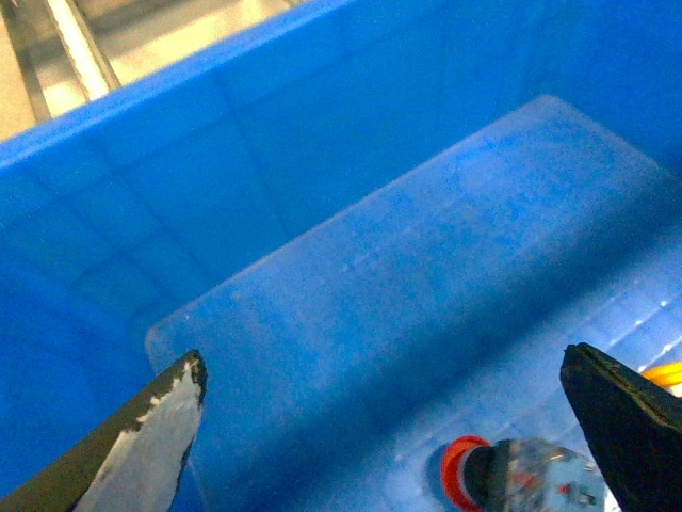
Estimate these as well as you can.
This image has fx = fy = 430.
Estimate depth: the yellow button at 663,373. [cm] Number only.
25.0
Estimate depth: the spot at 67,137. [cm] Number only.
18.3
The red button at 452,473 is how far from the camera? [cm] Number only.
23.4
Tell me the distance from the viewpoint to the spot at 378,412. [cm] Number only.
27.1
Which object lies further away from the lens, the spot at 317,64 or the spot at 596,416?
spot at 317,64
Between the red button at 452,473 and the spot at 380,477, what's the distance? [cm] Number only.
4.4
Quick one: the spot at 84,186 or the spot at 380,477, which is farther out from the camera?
spot at 380,477
